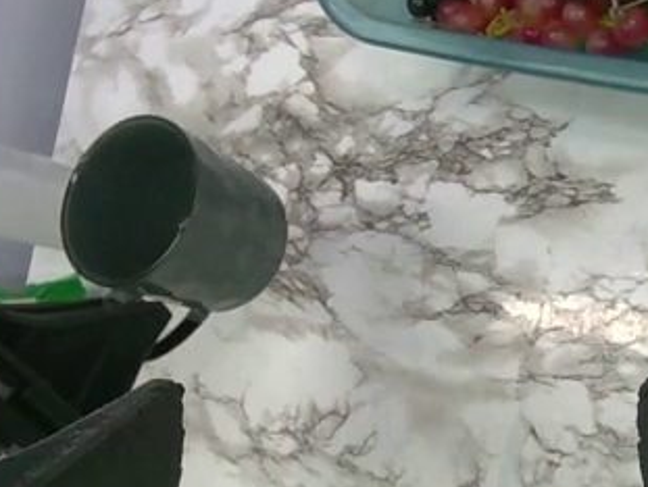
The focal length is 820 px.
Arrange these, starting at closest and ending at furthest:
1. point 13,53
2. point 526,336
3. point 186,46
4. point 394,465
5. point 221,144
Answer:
point 526,336 < point 394,465 < point 221,144 < point 186,46 < point 13,53

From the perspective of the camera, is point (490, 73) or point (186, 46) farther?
point (186, 46)

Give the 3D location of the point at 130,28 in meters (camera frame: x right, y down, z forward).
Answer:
(-0.165, -0.187, 0.753)

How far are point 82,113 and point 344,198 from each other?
0.329 meters

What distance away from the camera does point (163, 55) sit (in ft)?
2.345

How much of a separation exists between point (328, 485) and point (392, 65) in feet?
0.916

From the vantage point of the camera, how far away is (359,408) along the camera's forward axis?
0.517 metres

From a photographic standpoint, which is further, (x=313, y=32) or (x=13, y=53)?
(x=13, y=53)

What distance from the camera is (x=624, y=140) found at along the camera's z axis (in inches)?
17.09

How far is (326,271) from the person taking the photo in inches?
21.92

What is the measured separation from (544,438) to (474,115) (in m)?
0.200

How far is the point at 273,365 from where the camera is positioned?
0.571 meters

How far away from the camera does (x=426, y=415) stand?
48.5 centimetres

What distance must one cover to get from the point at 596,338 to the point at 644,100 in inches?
5.20

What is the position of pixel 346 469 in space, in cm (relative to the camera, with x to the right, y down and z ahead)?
(1.5, 14.3, 51.5)

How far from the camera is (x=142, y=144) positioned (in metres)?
0.457

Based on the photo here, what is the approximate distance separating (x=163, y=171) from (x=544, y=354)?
0.766ft

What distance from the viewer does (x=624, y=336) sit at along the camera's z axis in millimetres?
413

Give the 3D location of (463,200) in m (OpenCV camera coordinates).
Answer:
(0.086, -0.026, 0.495)

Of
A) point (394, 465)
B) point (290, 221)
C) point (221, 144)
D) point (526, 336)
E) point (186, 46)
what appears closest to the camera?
point (526, 336)

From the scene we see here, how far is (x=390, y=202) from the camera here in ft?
1.743

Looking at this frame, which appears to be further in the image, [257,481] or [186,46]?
[186,46]

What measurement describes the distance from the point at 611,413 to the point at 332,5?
0.910ft
